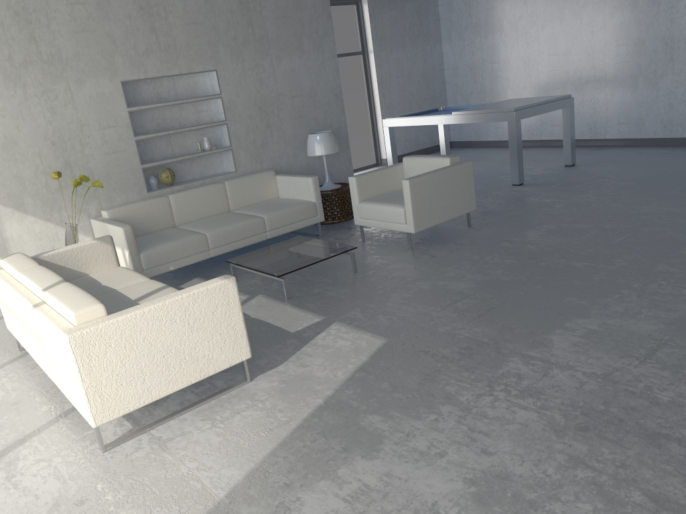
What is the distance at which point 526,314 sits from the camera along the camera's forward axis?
338cm

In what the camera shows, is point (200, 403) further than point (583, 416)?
Yes

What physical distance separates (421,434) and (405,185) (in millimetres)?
2611

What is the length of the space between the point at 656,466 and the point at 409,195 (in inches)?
116

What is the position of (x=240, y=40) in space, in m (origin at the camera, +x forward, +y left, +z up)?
(5.78, 0.99, 2.11)

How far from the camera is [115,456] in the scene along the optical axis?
8.52 ft

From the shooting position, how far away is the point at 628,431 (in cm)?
226

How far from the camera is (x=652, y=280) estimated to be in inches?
141

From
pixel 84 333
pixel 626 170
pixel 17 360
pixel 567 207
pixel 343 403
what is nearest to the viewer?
pixel 84 333

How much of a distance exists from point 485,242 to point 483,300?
1.24 metres

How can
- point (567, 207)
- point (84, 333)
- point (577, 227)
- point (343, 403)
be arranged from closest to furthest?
point (84, 333), point (343, 403), point (577, 227), point (567, 207)

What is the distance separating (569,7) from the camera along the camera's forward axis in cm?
803

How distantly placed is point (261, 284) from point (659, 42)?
598 cm

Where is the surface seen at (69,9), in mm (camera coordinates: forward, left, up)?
(4800, 2211, 2005)

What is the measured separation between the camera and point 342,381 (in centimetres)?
295

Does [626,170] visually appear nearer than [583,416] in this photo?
No

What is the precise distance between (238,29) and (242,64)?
0.33 metres

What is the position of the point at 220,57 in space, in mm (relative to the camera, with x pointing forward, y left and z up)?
(5672, 1167, 1909)

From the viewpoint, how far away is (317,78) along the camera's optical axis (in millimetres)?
6402

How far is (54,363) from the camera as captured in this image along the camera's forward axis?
2.84 m

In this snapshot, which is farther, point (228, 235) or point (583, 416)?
point (228, 235)

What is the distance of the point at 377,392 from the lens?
2796mm

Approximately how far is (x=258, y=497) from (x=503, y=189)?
16.9ft
